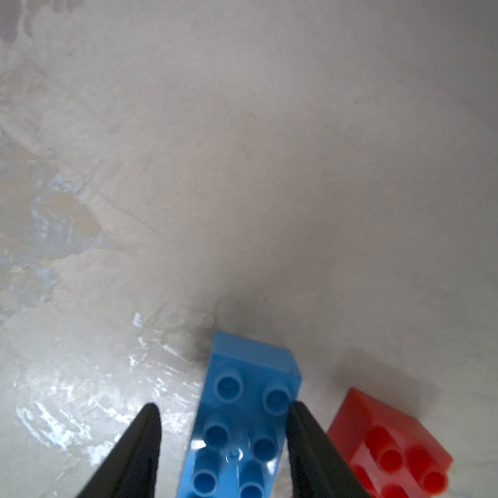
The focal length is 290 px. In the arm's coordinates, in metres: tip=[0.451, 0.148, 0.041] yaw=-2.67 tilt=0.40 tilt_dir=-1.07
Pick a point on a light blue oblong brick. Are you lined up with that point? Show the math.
Light blue oblong brick: pixel (235, 449)
Where the gripper would land: (225, 424)
Offset right in the picture ≈ 0.003 m
Offset up in the picture ≈ -0.007 m
Picture right, in the arm's axes = (cos(yaw), sin(yaw)) = (cos(-2.67), sin(-2.67)) = (-0.891, -0.454)
Picture up, in the arm's axes = (-sin(yaw), cos(yaw)) = (0.454, -0.891)
Move = offset right × picture right + offset up × picture up = 0.003 × (-0.891, -0.454) + (-0.007) × (0.454, -0.891) = (-0.006, 0.005) m
Goal = tip + move = (0.451, 0.148) + (-0.006, 0.005) = (0.445, 0.153) m
Distance to move = √((-0.006)² + 0.005²) = 0.008 m
Lined up (within 0.02 m)? 0.008 < 0.02, so yes
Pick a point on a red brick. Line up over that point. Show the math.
Red brick: pixel (393, 449)
Where the gripper would land: (225, 424)
Offset right in the picture ≈ 0.055 m
Offset up in the picture ≈ -0.008 m
Picture right, in the arm's axes = (cos(yaw), sin(yaw)) = (cos(-2.67), sin(-2.67)) = (-0.891, -0.454)
Picture up, in the arm's axes = (-sin(yaw), cos(yaw)) = (0.454, -0.891)
Move = offset right × picture right + offset up × picture up = 0.055 × (-0.891, -0.454) + (-0.008) × (0.454, -0.891) = (-0.053, -0.018) m
Goal = tip + move = (0.451, 0.148) + (-0.053, -0.018) = (0.398, 0.130) m
Distance to move = √((-0.053)² + (-0.018)²) = 0.056 m
Lined up already (within 0.02 m)? 0.056 ≥ 0.02, so no
